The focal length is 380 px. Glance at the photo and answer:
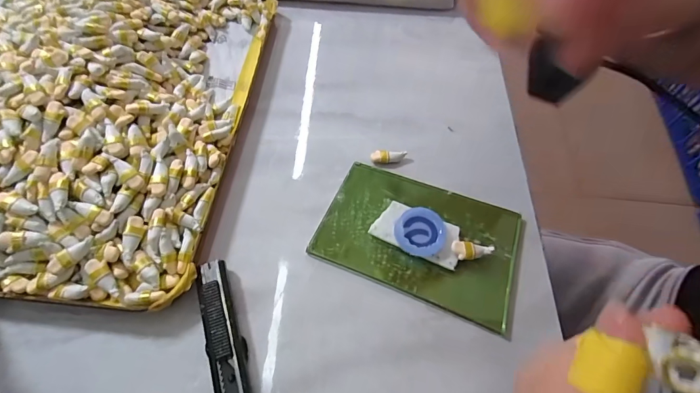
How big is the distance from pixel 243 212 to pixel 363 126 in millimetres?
97

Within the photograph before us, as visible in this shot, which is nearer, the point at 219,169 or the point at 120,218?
the point at 120,218

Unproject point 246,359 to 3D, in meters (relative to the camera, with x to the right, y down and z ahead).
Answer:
(-0.048, 0.075, 0.175)

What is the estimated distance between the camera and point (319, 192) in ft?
0.736

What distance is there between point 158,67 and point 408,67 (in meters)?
0.173

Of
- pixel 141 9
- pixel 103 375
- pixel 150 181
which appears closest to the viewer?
pixel 103 375

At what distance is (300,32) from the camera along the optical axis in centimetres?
28.6

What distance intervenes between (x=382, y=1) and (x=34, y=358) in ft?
1.044

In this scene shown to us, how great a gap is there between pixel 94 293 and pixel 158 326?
3.5cm

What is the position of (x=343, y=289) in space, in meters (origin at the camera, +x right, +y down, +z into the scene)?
(-0.004, 0.048, 0.197)

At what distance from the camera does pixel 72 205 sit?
18.2cm

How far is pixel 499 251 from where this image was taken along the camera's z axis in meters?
0.207

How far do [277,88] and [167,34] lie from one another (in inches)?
3.45

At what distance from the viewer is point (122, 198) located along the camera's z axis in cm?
18.7

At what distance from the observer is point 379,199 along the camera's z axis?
0.714 ft

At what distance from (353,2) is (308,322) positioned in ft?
0.820

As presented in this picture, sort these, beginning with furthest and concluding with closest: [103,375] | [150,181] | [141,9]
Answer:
[141,9] → [150,181] → [103,375]

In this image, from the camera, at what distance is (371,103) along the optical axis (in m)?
0.259

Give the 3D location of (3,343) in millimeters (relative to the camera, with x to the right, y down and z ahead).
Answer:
(-162, 69, 173)

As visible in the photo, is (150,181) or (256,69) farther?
(256,69)

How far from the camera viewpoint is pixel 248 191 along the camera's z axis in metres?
0.220

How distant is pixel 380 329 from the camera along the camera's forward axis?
7.49 inches

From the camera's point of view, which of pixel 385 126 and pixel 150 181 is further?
pixel 385 126
